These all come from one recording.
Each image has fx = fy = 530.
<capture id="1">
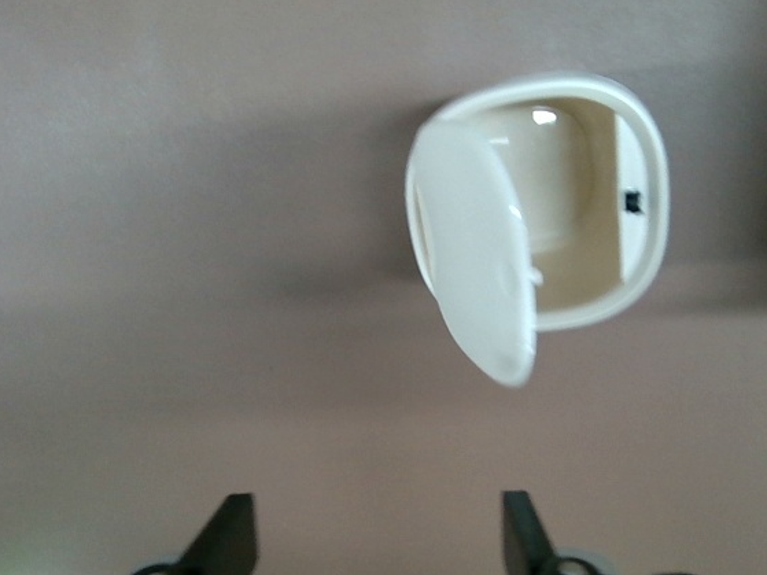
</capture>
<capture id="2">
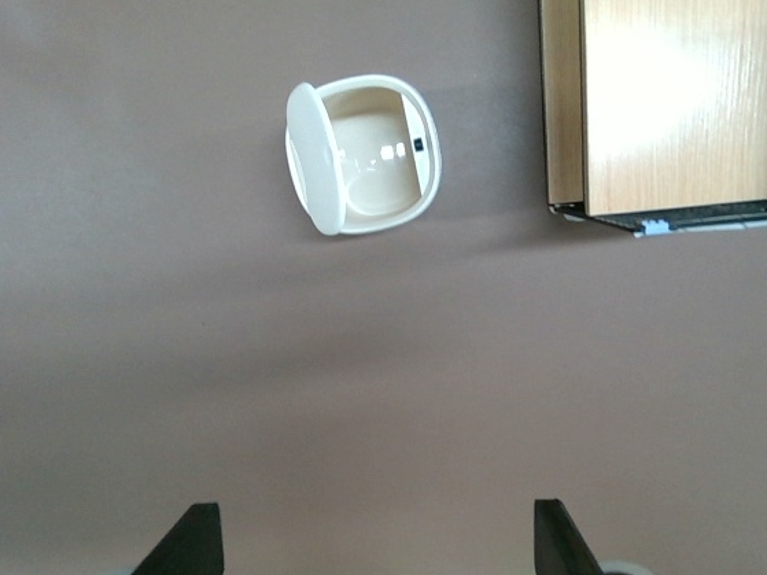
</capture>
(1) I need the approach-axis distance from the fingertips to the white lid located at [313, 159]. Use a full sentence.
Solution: Along where the gripper points, the separation between its tips and the white lid located at [313, 159] is 30.6 cm.
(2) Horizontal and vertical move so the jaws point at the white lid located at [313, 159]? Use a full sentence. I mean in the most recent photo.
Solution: Before approaching the white lid located at [313, 159], the arm must first move 7.8 cm to the left and 14.4 cm up.
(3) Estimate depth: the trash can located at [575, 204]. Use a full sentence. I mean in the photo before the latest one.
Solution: The range from the camera to the trash can located at [575, 204] is 39.3 cm.
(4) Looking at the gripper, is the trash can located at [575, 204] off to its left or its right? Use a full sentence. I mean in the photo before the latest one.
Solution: In the photo, the trash can located at [575, 204] is found to the right of the gripper.
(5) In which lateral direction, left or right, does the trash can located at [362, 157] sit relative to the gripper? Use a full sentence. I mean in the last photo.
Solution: The trash can located at [362, 157] lies to the gripper's left.
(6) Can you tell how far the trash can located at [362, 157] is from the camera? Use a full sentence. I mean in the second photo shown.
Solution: From the lens, the trash can located at [362, 157] is about 54.4 cm away.
